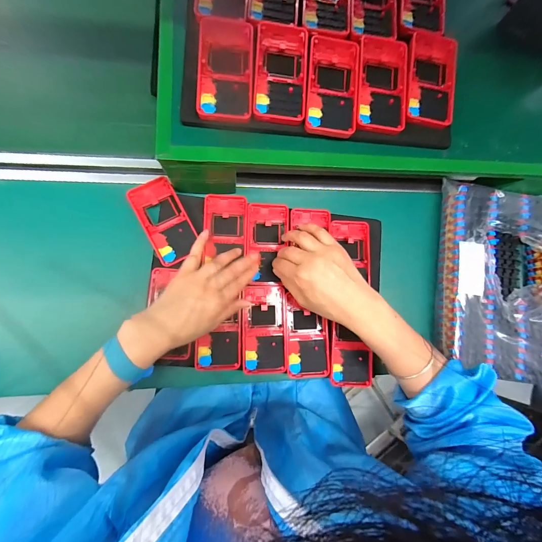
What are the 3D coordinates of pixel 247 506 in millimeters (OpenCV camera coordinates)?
(-21, 209, 252)

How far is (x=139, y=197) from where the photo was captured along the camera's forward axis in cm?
41.1

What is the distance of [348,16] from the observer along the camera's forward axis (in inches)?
14.47

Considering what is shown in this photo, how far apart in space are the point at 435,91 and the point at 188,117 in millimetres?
323

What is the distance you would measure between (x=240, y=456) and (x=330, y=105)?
42.6 centimetres

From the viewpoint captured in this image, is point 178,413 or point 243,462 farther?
point 178,413

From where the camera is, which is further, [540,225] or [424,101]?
[540,225]

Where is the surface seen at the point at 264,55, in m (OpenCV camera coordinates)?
(-0.008, -0.268, 0.352)

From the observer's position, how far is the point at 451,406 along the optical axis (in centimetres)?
32.2

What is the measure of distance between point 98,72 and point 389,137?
207.5cm

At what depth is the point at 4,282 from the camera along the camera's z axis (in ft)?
1.708

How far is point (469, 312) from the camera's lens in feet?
1.382

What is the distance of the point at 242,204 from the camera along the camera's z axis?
1.377 ft

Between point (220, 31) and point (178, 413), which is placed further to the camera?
point (178, 413)

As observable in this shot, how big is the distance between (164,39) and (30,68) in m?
1.851

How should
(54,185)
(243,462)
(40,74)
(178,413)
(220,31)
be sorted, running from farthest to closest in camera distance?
(40,74), (54,185), (178,413), (220,31), (243,462)

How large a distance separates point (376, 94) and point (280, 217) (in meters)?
0.202

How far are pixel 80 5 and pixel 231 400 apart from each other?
199.8 centimetres

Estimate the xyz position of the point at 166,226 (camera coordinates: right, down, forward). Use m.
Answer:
(-0.153, -0.065, 0.415)

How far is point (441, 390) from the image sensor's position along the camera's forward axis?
32.5 cm

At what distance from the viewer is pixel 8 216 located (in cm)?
51.9

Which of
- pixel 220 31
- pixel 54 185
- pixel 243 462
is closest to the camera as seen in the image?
pixel 243 462

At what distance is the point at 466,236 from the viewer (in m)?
0.428
